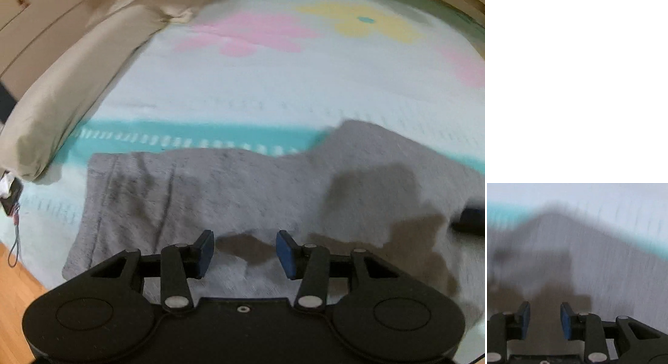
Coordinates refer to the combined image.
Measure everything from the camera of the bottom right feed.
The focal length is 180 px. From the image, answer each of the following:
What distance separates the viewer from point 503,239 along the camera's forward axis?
314 mm

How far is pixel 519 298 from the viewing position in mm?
260

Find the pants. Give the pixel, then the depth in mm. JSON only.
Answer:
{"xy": [625, 277], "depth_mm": 257}

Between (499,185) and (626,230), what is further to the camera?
(499,185)

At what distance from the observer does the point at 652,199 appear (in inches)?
12.22

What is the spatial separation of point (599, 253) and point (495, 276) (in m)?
0.18

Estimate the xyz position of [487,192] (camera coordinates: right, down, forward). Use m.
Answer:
(-0.233, -0.218, 0.396)

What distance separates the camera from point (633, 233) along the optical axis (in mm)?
283

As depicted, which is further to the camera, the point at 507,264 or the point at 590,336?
the point at 507,264

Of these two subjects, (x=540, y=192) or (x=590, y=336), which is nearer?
(x=590, y=336)

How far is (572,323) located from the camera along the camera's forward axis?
10.1 cm

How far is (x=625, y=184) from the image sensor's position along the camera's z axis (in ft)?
1.10

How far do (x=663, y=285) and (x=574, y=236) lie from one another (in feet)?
0.54

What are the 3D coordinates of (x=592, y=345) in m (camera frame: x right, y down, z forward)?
(0.007, 0.029, 0.070)

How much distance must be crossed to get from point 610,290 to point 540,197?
0.24 metres

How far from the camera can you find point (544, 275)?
0.27 metres

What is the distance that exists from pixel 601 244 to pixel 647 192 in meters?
0.16

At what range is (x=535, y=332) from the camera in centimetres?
23.6
